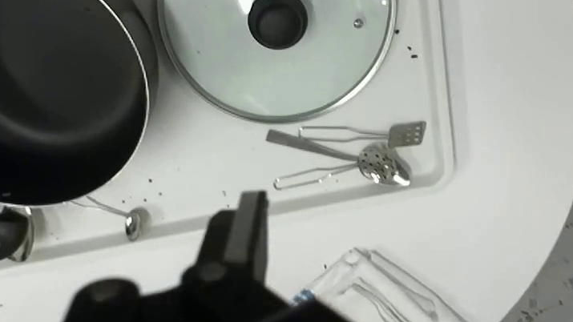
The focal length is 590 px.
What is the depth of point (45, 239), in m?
0.703
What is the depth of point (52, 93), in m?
0.638
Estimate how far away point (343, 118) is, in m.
0.661
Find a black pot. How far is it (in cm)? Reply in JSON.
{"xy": [13, 52], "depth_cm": 61.6}
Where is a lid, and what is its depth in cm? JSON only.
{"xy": [276, 14], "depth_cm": 55.1}
